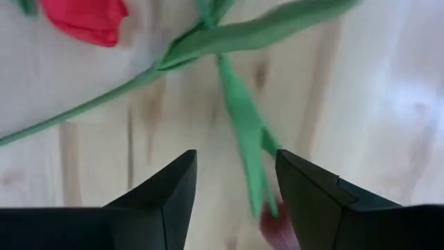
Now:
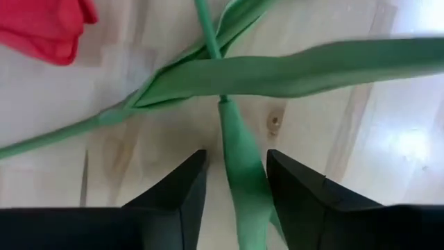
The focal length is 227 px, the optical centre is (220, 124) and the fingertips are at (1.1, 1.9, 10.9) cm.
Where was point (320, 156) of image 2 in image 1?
[301, 100]
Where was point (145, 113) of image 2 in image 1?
[168, 74]
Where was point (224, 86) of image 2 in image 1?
[221, 46]
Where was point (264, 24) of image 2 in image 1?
[246, 4]
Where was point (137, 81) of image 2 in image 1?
[158, 54]
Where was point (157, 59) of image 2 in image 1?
[170, 38]
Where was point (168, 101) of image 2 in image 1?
[183, 62]
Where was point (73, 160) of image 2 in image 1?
[120, 115]
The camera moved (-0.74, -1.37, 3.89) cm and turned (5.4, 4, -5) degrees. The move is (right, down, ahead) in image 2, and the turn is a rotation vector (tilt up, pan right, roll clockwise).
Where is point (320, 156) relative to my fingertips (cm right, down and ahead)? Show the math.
In image 1: (301, 100)
Lens distortion: small
Without the rotation = (301, 100) rotated by (-5.4, -4, 5) degrees = (284, 128)
Disparity in x = 284 - 320 = -36 px
Pixels from centre = 284 - 220 = 64 px
Depth = (focal length * move right - pixels from centre * move ahead) / disparity = (227 * (-0.74) - 64 * 3.89) / (-36) = (-167.98 - 248.96) / (-36) = -416.94 / (-36) = 11.6 cm
Right of the camera = (x - centre x) * depth / focal length = (320 - 220) * 11.6 / 227 = 5.1 cm
Down from the camera = (y - centre y) * depth / focal length = (156 - 124) * 11.6 / 227 = 1.6 cm
Offset = (right, down, depth) - fingertips = (5.1, 1.6, 11.6) - (1.1, 1.9, 10.9) = (4.0, -0.3, 0.7) cm
Would closing now pinch that exact spot? maybe
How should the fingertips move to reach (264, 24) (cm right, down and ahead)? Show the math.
In image 1: (246, 4)
Lens distortion: small
Without the rotation = (246, 4) rotated by (-5.4, -4, 5) degrees = (238, 33)
Disparity in x = 238 - 264 = -26 px
Pixels from centre = 238 - 220 = 18 px
Depth = (focal length * move right - pixels from centre * move ahead) / disparity = (227 * (-0.74) - 18 * 3.89) / (-26) = (-167.98 - 70.02) / (-26) = -238 / (-26) = 9.2 cm
Right of the camera = (x - centre x) * depth / focal length = (264 - 220) * 9.2 / 227 = 1.8 cm
Down from the camera = (y - centre y) * depth / focal length = (24 - 124) * 9.2 / 227 = -4.1 cm
Offset = (right, down, depth) - fingertips = (1.8, -4.1, 9.2) - (1.1, 1.9, 10.9) = (0.7, -6.0, -1.7) cm
Would closing now pinch that exact spot? no
